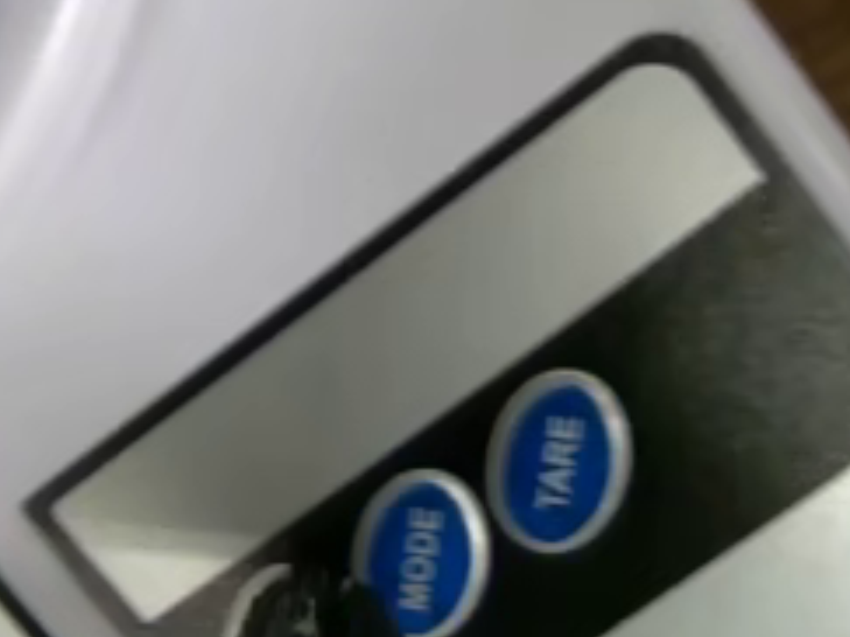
Operator: If the image were rotated a full 360 degrees, which side would the blue TARE button at 564,428 be on, right or left?
Robot: Right.
Operator: Pulling the blue TARE button at 564,428 toward the side edge of the photo it's closest to: right or left?
Robot: Right.
